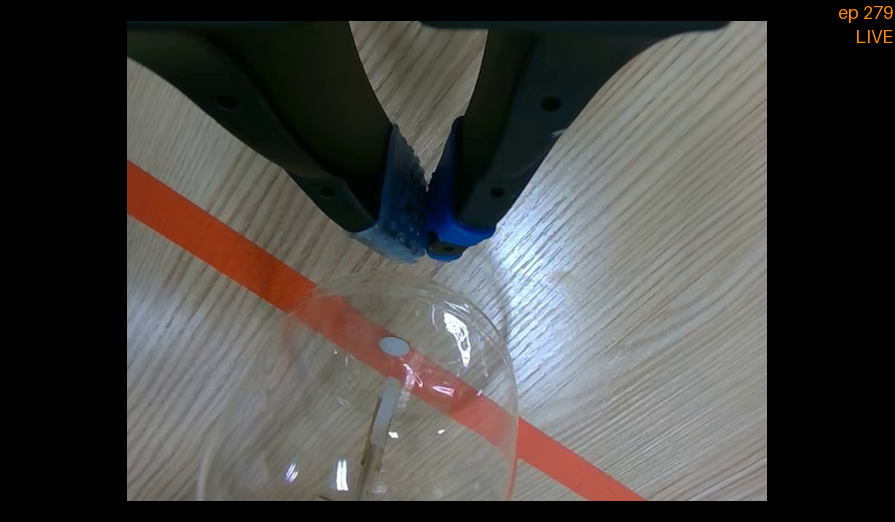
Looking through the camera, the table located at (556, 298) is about 6.8 in away.
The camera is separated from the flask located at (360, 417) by 8.2 in.
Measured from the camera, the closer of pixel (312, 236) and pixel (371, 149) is pixel (371, 149).
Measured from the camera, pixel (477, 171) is 3.4 in away.
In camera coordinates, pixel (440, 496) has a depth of 9.1 in.
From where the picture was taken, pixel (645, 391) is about 7.5 in away.
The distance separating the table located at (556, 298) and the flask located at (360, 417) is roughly 4.2 in.
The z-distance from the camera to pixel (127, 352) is 7.9 in.
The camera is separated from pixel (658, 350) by 7.1 in.
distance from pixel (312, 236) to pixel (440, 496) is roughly 5.9 in
